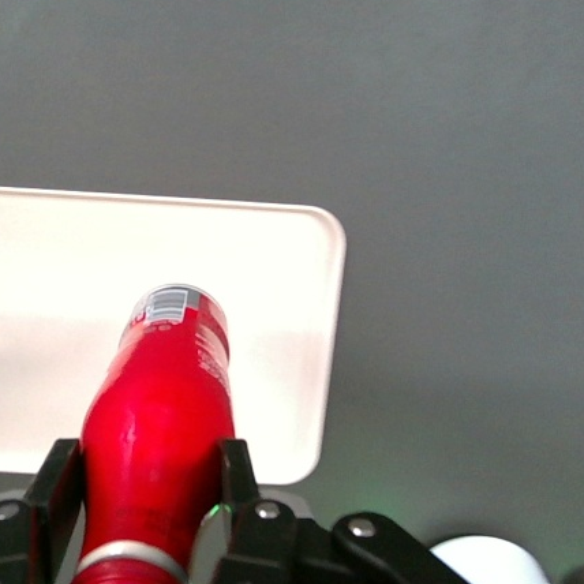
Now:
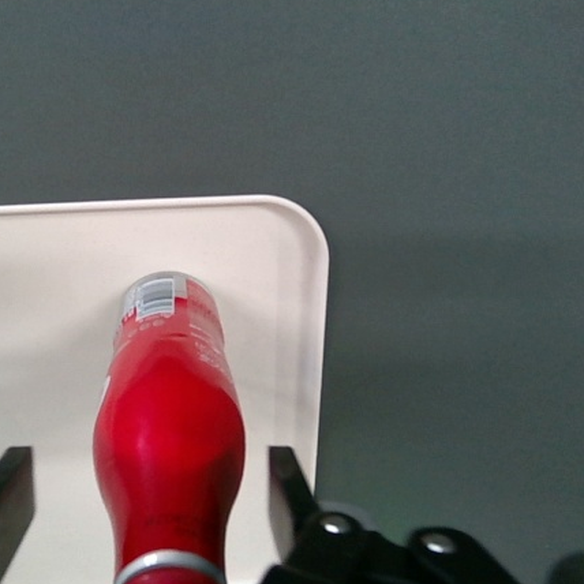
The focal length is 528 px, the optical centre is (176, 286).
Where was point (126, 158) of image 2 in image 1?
[232, 185]
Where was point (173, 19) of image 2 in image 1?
[267, 115]
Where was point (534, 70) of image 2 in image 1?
[458, 160]
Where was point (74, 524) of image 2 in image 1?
hidden
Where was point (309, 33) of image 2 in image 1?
[337, 129]
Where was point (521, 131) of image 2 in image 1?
[452, 192]
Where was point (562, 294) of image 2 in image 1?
[479, 291]
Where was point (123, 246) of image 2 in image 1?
[223, 233]
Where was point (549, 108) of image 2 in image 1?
[467, 181]
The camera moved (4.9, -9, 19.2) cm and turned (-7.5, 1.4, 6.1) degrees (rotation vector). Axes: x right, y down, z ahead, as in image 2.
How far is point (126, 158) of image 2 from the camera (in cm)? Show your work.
In image 1: (232, 185)
Lens distortion: small
With the camera's turn undone = (232, 185) rotated by (7.5, -1.4, -6.1) degrees = (206, 107)
Parallax in x = 206 - 126 = 80 px
Pixels from centre = 206 - 176 = 30 px
Depth = (focal length × move right - pixels from centre × move ahead) / parallax = (528 × 4.9 - 30 × 19.2) / 80 = (2587.2 - 576) / 80 = 2011.2 / 80 = 25.1 cm
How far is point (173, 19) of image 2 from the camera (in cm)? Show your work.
In image 1: (267, 115)
Lens distortion: small
With the camera's turn undone = (267, 115) rotated by (7.5, -1.4, -6.1) degrees = (235, 27)
Parallax in x = 235 - 173 = 62 px
Pixels from centre = 235 - 176 = 59 px
Depth = (focal length × move right - pixels from centre × move ahead) / parallax = (528 × 4.9 - 59 × 19.2) / 62 = (2587.2 - 1132.8) / 62 = 1454.4 / 62 = 23.5 cm
